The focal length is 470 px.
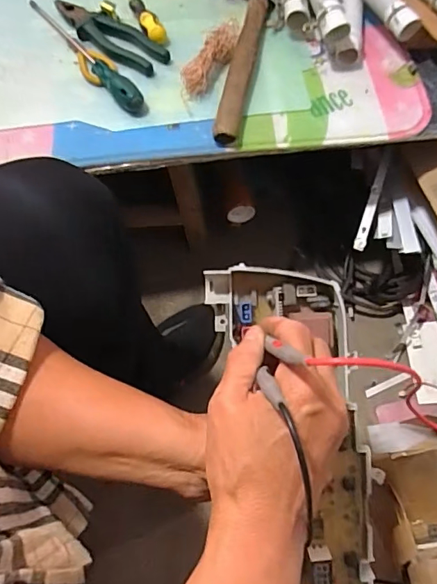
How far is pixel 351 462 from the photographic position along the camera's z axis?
14.77 inches

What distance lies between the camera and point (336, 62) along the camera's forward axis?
1.988 feet

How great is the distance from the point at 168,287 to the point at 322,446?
0.59 metres

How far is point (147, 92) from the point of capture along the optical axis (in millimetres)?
597

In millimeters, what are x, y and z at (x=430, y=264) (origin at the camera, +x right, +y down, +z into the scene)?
(335, -45, 707)

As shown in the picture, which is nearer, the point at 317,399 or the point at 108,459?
the point at 317,399

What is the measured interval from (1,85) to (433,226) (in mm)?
630

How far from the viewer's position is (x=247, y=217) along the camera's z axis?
791 millimetres

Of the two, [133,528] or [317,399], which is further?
[133,528]

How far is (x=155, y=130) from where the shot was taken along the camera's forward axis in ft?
1.88

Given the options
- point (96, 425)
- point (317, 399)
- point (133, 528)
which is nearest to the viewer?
point (317, 399)

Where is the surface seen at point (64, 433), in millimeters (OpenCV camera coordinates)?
(-97, 89, 321)

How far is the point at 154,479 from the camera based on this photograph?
332 mm

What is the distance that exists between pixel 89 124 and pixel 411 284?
525 millimetres

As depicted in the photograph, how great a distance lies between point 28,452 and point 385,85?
1.937 feet

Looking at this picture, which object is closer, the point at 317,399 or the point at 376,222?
the point at 317,399

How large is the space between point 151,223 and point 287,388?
0.54 metres

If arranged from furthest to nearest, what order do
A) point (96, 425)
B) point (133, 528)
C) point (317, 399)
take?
point (133, 528) → point (96, 425) → point (317, 399)

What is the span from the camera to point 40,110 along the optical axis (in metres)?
0.59

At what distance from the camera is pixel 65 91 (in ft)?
1.99

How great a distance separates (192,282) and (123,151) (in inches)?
12.36

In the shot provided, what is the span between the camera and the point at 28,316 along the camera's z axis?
33.1cm

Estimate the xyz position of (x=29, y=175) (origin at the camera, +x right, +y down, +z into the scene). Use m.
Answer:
(-0.149, -0.095, 0.384)
